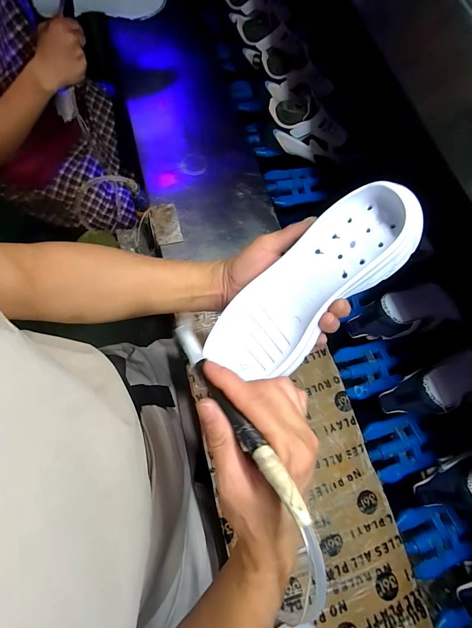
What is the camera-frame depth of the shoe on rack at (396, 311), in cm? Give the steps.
Opposite edges: (347, 327), (452, 299)
Physical span across the view ~ 19.8 cm
Apparent span = sqrt((452 - 347)**2 + (327 - 299)**2) = 109 px
Focal length ~ 320 px
Depth = focal length * physical span / apparent span = 320 * 19.8 / 109 = 58.1 cm
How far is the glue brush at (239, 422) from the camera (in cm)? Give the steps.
Opposite edges: (176, 321), (307, 527)
Physical span across the view ~ 17.9 cm
Apparent span = sqrt((307 - 176)**2 + (527 - 321)**2) = 244 px
Depth = focal length * physical span / apparent span = 320 * 17.9 / 244 = 23.5 cm
